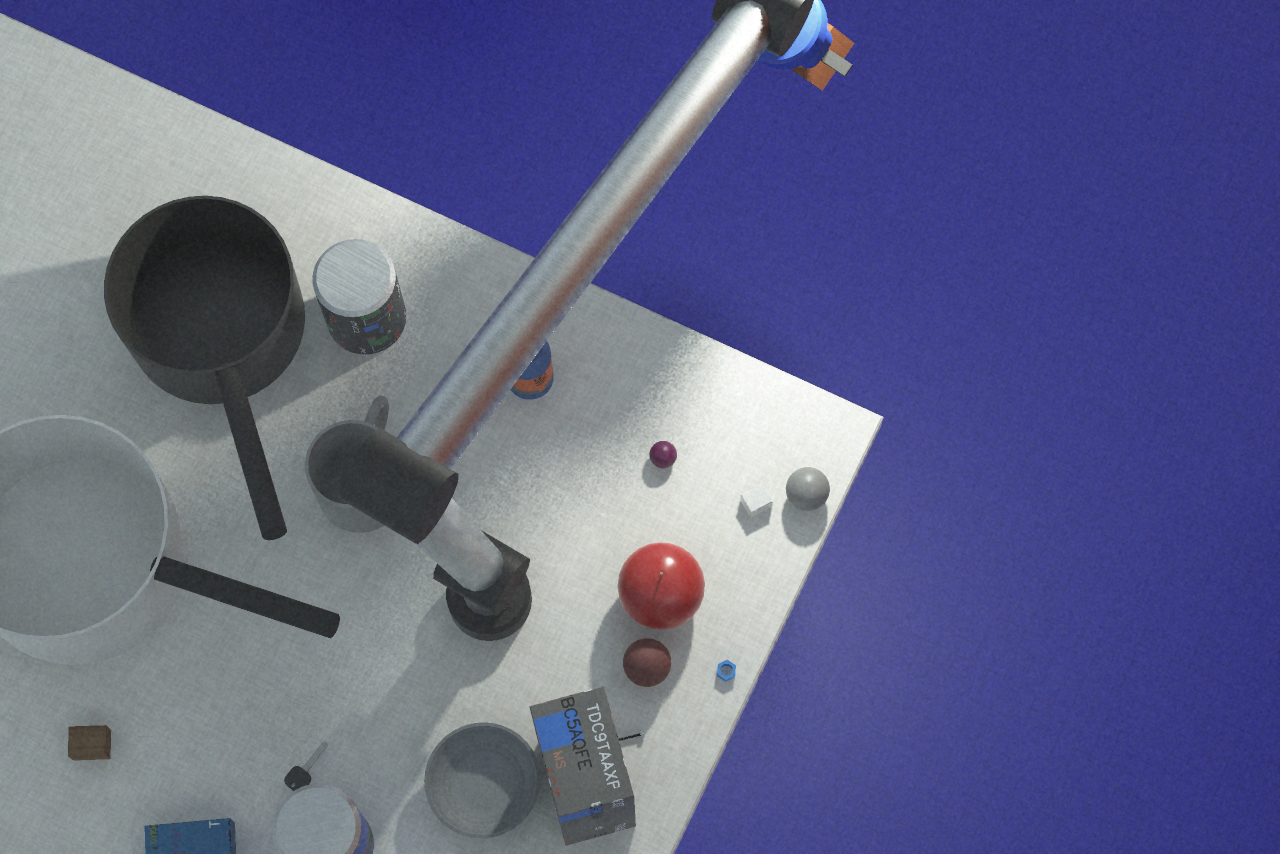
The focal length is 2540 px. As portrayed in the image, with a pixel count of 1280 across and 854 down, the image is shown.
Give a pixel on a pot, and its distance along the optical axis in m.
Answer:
(100, 547), 2.287 m

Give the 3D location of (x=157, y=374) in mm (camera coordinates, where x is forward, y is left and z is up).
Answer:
(2276, 433, 47)

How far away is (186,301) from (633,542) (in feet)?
1.560

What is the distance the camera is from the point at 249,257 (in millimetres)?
2371

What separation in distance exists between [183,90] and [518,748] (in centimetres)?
142.0

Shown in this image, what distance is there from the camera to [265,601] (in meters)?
2.138

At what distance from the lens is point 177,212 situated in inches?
90.89

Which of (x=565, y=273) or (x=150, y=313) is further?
(x=150, y=313)

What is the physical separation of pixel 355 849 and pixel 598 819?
0.666 ft

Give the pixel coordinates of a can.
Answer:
(359, 296)

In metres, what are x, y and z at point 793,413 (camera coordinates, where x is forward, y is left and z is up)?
(2.325, -0.141, 0.012)

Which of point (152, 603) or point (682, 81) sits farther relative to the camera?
point (152, 603)

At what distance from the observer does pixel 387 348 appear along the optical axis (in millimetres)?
2347

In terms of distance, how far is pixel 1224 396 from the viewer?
3.197 metres

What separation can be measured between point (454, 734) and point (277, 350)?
1.256 feet

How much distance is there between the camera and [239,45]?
335.3 centimetres

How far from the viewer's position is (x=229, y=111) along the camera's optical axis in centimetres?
332.4

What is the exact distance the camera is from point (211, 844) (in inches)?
85.94

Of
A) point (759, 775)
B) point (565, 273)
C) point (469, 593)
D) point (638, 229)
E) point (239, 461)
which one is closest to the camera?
point (565, 273)
